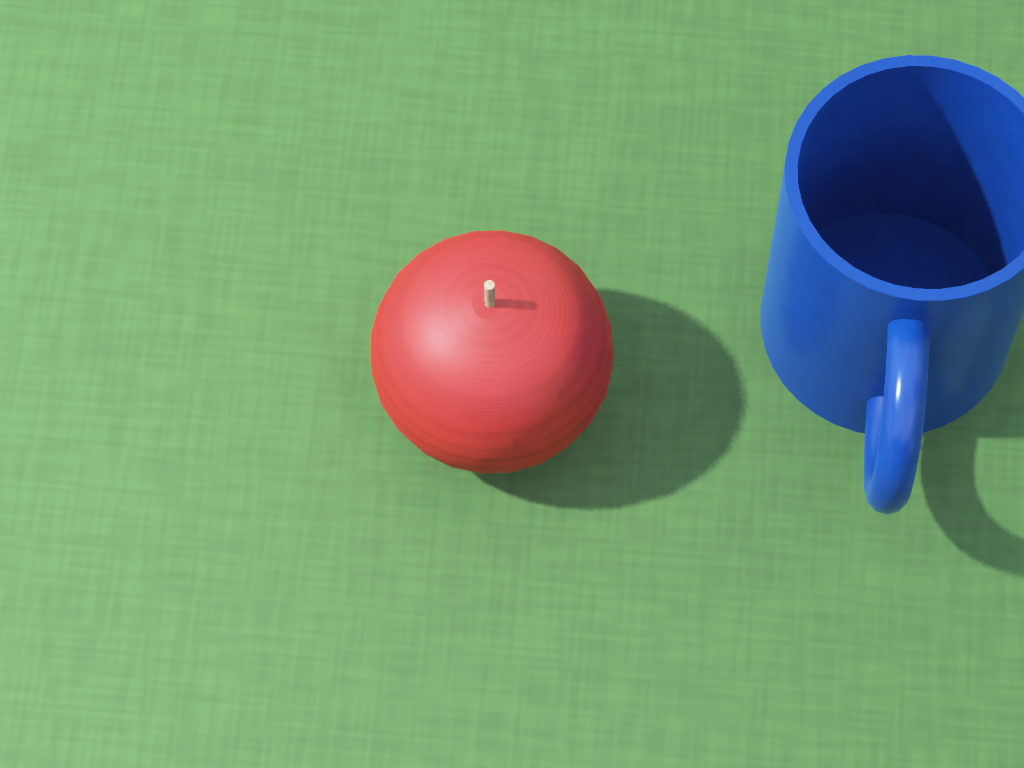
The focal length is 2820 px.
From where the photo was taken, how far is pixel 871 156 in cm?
71.5

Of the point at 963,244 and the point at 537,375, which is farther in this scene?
the point at 963,244

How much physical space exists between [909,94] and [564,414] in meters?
0.115

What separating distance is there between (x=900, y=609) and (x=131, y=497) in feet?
0.644

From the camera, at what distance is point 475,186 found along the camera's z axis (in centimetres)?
75.3

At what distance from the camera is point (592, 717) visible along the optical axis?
693 millimetres

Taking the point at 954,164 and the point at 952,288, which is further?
the point at 954,164

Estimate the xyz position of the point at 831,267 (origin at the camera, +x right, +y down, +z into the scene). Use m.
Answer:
(0.074, -0.027, 0.654)

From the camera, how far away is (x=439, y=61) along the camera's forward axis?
769 millimetres

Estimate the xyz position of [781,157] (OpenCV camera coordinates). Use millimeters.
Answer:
(72, -61, 756)

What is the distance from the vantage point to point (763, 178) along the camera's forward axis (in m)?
0.754

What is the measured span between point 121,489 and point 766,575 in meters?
0.165

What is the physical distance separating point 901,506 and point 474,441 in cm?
10.3

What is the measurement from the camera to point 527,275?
0.682 m

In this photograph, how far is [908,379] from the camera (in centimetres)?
65.2

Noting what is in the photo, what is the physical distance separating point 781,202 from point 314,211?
5.53 inches

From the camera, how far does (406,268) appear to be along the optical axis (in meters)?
0.696

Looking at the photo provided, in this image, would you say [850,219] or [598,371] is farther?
[850,219]

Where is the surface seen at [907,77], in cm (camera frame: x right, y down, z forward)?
(9.5, -7.4, 68.0)

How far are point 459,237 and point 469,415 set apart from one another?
0.155ft

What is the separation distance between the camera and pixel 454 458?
2.269 ft
